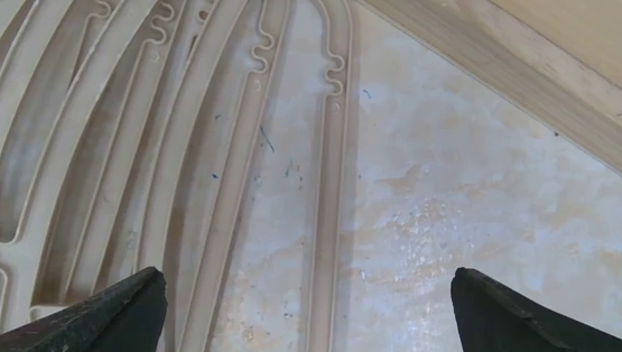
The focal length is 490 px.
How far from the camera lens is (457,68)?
0.295m

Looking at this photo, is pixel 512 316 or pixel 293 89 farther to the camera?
pixel 293 89

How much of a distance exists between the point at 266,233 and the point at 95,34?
15.5 centimetres

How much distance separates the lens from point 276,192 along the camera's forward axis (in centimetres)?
29.2

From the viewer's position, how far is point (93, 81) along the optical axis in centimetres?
28.9

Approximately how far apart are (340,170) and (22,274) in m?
0.193

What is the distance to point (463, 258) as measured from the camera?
0.290 m

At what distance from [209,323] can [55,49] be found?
0.599 feet

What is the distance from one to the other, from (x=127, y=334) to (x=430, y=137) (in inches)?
8.71

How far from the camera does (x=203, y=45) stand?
0.975 ft

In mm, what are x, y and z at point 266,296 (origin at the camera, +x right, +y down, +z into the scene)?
(-27, 73, 289)

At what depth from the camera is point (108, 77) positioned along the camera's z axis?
290 mm

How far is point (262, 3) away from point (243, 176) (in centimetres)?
10.4

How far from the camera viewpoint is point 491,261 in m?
0.289

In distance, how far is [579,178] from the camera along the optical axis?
0.958ft

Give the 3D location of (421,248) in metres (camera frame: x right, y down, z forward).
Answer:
(0.067, 0.044, 0.290)

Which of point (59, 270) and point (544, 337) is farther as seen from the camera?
point (59, 270)

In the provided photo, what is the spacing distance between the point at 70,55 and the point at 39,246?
11.2cm

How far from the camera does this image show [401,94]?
29.5cm

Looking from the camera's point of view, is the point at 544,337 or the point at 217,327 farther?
the point at 217,327

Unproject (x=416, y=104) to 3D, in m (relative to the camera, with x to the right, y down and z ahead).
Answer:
(0.064, -0.043, 0.295)
